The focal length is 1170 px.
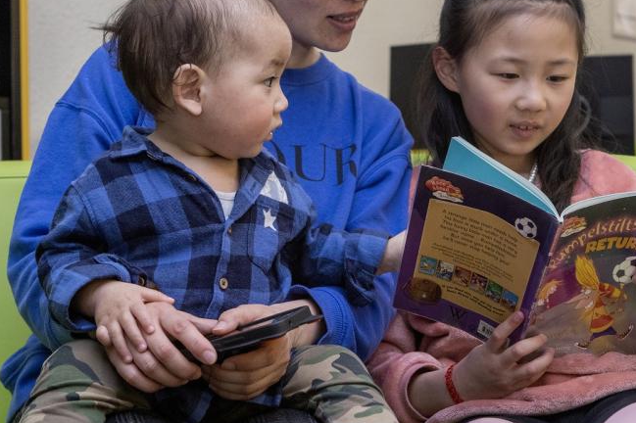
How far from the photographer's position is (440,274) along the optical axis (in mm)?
1265

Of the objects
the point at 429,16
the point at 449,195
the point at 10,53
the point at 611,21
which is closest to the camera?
the point at 449,195

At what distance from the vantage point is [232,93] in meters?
1.25

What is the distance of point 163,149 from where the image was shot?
4.26 feet

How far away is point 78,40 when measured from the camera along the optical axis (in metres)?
3.20

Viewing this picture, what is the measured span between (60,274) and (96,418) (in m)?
0.15

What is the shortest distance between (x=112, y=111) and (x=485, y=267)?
1.60 feet

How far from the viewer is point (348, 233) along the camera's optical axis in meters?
1.37

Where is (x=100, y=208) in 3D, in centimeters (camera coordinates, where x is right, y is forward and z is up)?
(-23, 122, 0)

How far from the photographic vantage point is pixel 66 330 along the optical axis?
4.00 ft

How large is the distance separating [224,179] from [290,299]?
0.15 metres

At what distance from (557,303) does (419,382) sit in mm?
234

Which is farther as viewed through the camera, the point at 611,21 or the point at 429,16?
the point at 611,21

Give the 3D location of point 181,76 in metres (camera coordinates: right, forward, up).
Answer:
(-0.15, 1.25, 0.14)

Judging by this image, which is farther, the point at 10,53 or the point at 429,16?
the point at 429,16

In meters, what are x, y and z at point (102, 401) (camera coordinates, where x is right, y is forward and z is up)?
(-0.21, 1.14, -0.18)

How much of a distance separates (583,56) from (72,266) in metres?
0.79

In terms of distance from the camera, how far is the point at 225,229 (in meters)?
1.24

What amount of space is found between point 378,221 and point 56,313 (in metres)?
0.44

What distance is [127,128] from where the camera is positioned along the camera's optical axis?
1305mm

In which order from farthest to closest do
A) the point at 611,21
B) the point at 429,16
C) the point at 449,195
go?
the point at 611,21
the point at 429,16
the point at 449,195

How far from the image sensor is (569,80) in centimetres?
154
